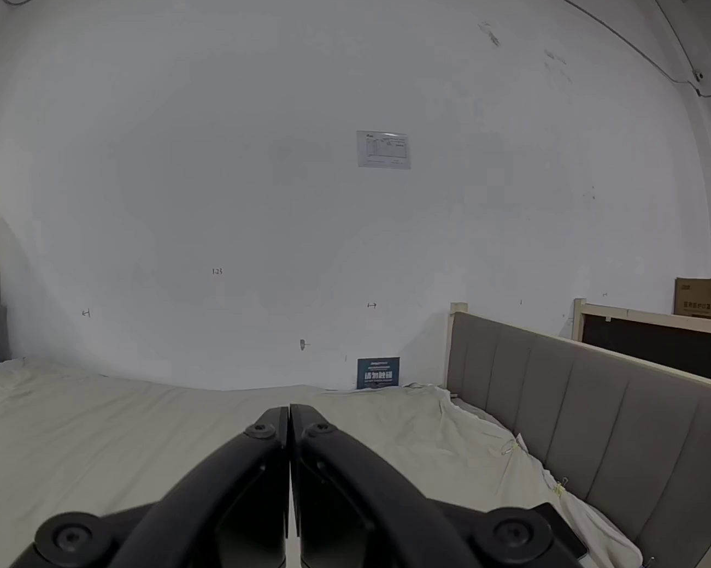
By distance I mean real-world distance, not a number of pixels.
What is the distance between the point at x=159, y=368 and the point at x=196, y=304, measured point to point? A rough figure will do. Around 33 cm
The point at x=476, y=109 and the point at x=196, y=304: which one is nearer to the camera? The point at x=196, y=304
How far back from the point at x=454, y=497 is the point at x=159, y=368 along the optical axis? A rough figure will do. Around 54 cm
